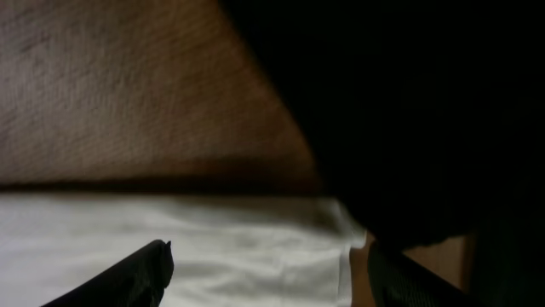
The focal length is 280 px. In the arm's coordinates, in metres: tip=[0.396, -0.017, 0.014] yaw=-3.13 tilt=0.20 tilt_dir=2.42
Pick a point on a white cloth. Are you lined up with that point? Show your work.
White cloth: pixel (261, 247)
Where the gripper would land: (261, 204)
Gap right in the picture: about 0.000 m
Gap up in the picture: about -0.028 m
Picture right, in the arm's axes = (cos(yaw), sin(yaw)) = (cos(-3.13), sin(-3.13)) = (-1.000, -0.012)
Picture up, in the arm's axes = (-sin(yaw), cos(yaw)) = (0.012, -1.000)
Move = gap right * picture right + gap up * picture up = 0.000 * (-1.000, -0.012) + (-0.028) * (0.012, -1.000) = (0.000, 0.028) m
Goal = tip + move = (0.396, -0.017) + (0.000, 0.028) = (0.396, 0.011) m
Distance to move = sqrt(0.000^2 + 0.028^2) = 0.028 m
Lined up (within 0.02 m)? 0.028 >= 0.02, so no
